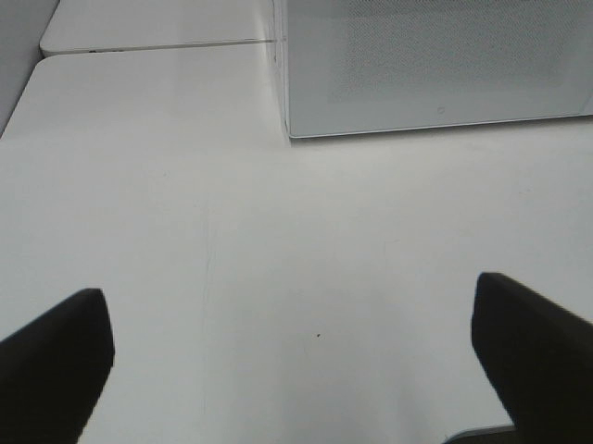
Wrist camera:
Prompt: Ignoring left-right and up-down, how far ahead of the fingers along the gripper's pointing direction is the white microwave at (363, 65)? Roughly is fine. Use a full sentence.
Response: The along-axis distance from the fingertips to the white microwave at (363, 65) works out to 38 cm.

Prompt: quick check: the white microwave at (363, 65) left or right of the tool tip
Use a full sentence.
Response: With the gripper as reference, the white microwave at (363, 65) sits to the right.

